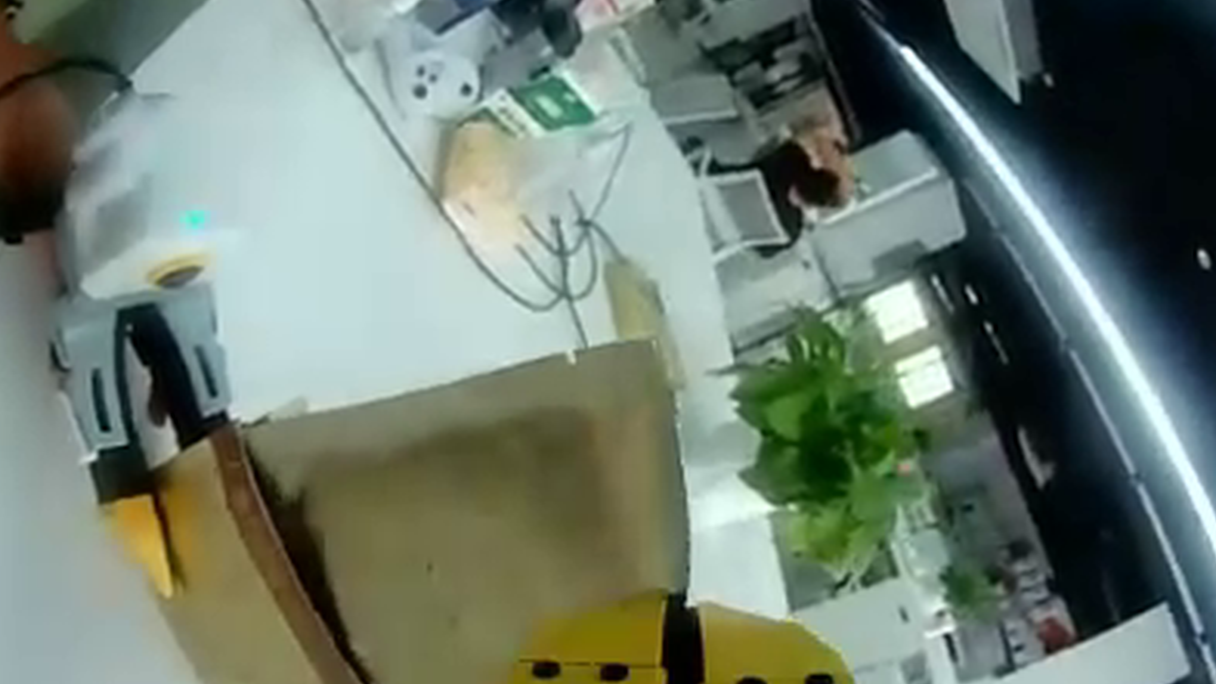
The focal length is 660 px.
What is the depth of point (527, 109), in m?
0.71
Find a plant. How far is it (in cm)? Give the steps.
Position in the image: (836, 459)
Opposite edges: (746, 482), (901, 412)
Apparent size = √((901 - 746)² + (482 - 412)²) = 170 px
True size ≈ 22.4 cm
Depth = focal length · true size / apparent size = 660 · 22.4 / 170 = 87.0 cm
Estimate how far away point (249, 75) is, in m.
0.41
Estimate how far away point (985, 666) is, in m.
4.76
